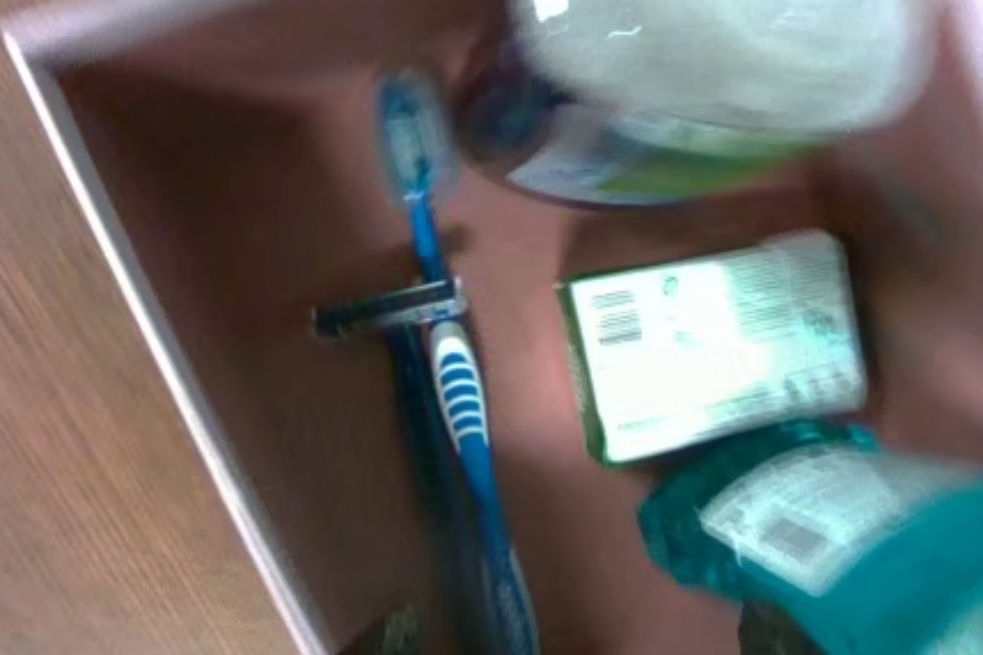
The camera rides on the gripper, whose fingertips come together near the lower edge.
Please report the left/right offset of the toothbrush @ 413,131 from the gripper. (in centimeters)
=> left: 4.5
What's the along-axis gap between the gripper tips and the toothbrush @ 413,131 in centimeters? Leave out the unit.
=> 15.6
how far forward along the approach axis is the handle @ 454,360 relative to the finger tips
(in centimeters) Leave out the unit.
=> 13.1
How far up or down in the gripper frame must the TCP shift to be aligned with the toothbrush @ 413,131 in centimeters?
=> up: 4.5
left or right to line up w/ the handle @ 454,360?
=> left
